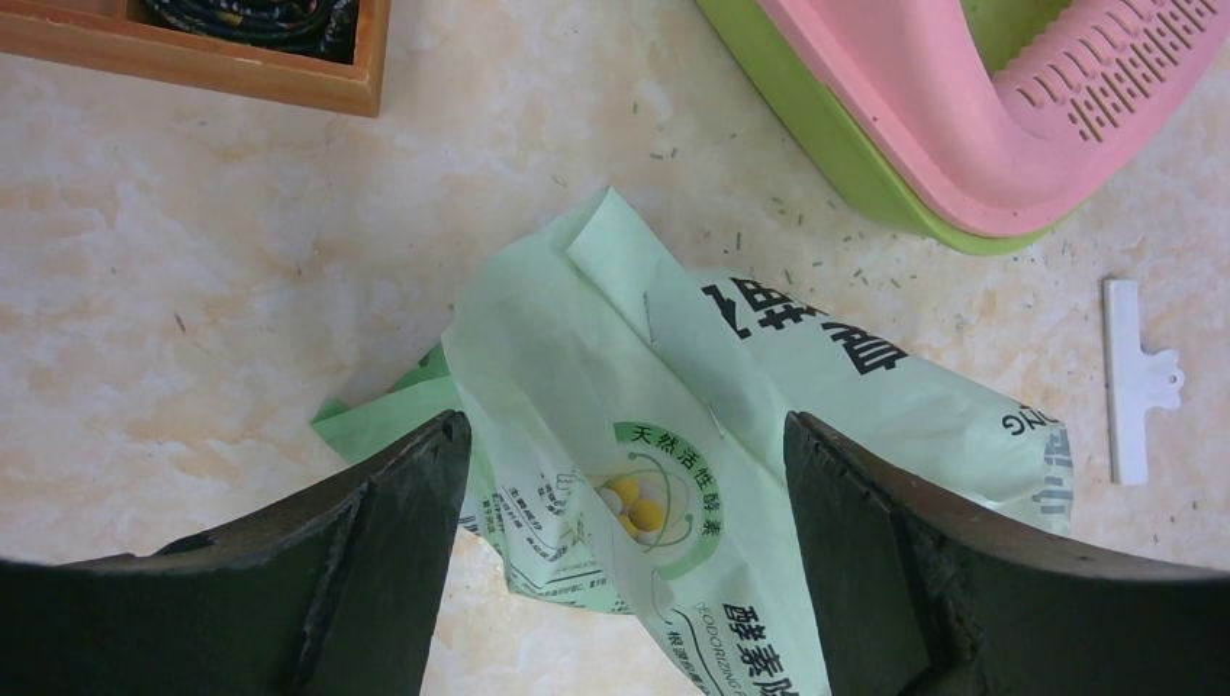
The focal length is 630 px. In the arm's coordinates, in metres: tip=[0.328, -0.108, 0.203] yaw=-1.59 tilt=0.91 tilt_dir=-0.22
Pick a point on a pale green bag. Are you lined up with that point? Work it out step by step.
Pale green bag: at (625, 376)
Where the gripper would land, going straight down: (603, 419)
Error right in the image ≈ 0.006 m
Error up in the image ≈ 0.012 m
Image right, in the arm's axes = (cos(yaw), sin(yaw)) = (cos(-1.59), sin(-1.59)) = (-0.019, -1.000)
Image up, in the arm's axes = (-sin(yaw), cos(yaw)) = (1.000, -0.019)
Move = error right × image right + error up × image up = 0.006 × (-0.019, -1.000) + 0.012 × (1.000, -0.019) = (0.012, -0.006) m
Goal = tip + move = (0.328, -0.108) + (0.012, -0.006) = (0.340, -0.114) m
Distance to move = √(0.012² + (-0.006)²) = 0.013 m
Lined up (within 0.02 m)? 0.013 < 0.02, so yes
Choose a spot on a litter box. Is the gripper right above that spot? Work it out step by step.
Litter box: at (966, 109)
Where the gripper would land, going straight down: (603, 419)
Error right in the image ≈ 0.169 m
Error up in the image ≈ 0.123 m
Image right, in the arm's axes = (cos(yaw), sin(yaw)) = (cos(-1.59), sin(-1.59)) = (-0.019, -1.000)
Image up, in the arm's axes = (-sin(yaw), cos(yaw)) = (1.000, -0.019)
Move = error right × image right + error up × image up = 0.169 × (-0.019, -1.000) + 0.123 × (1.000, -0.019) = (0.120, -0.171) m
Goal = tip + move = (0.328, -0.108) + (0.120, -0.171) = (0.448, -0.279) m
Distance to move = √(0.120² + (-0.171)²) = 0.209 m
Lined up (within 0.02 m)? 0.209 ≥ 0.02, so no
